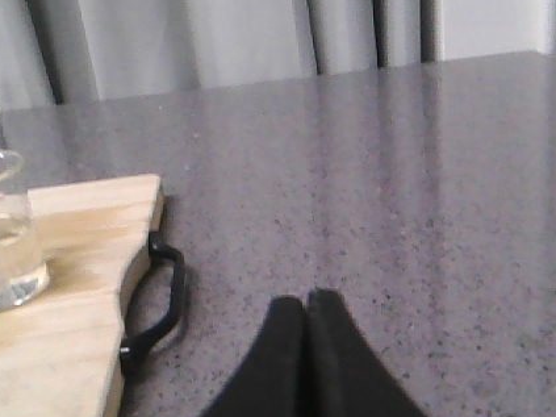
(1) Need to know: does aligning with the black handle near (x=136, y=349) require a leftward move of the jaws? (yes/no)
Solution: yes
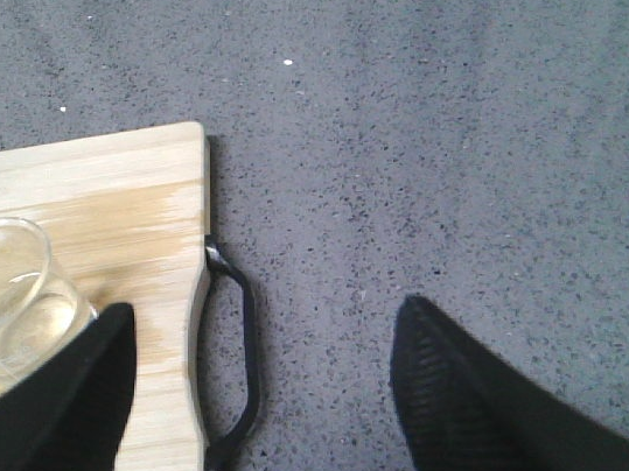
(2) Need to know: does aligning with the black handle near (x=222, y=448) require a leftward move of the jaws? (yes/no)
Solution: yes
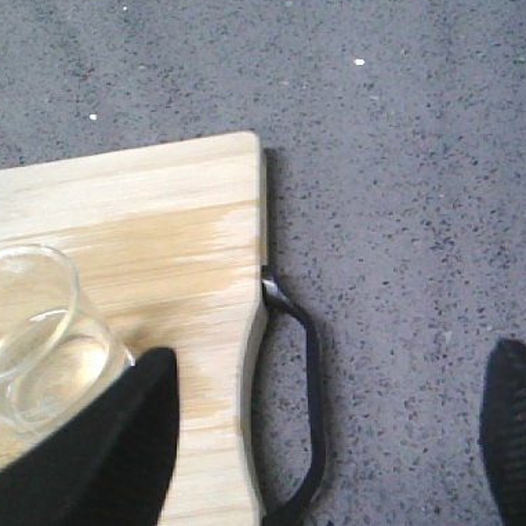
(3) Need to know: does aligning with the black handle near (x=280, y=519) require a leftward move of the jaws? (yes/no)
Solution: yes
